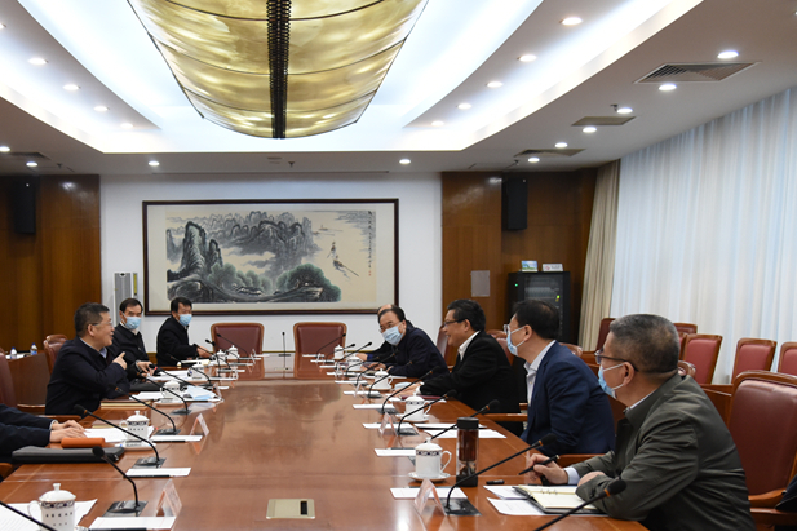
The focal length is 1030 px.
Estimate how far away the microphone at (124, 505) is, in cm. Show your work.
Edges: (102, 447), (116, 515)
Actual size across the line of sight ≈ 19.2 cm
Size in the image = sqrt((116 - 102)^2 + (515 - 447)^2) = 69 px
Distance from the camera = focal length * actual size / size in the image = 1030 * 19.2 / 69 = 286.6 cm
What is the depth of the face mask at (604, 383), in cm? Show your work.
Edges: (618, 365), (616, 399)
Actual size across the line of sight ≈ 9.5 cm
Size in the image = sqrt((618 - 616)^2 + (399 - 365)^2) = 34 px
Distance from the camera = focal length * actual size / size in the image = 1030 * 9.5 / 34 = 287.8 cm
